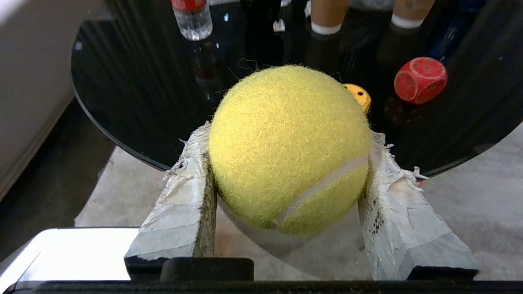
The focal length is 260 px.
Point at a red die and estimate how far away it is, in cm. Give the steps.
Location: (420, 79)
Edges: (404, 64), (436, 96)
Size in pixels = √((436 - 404)² + (96 - 64)²) = 45 px
Actual size ≈ 6.6 cm
Distance = focal length · actual size / size in pixels = 260 · 6.6 / 45 = 38.1 cm
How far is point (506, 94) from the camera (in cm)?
39.3
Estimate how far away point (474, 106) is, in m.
0.385
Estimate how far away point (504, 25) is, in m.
0.485
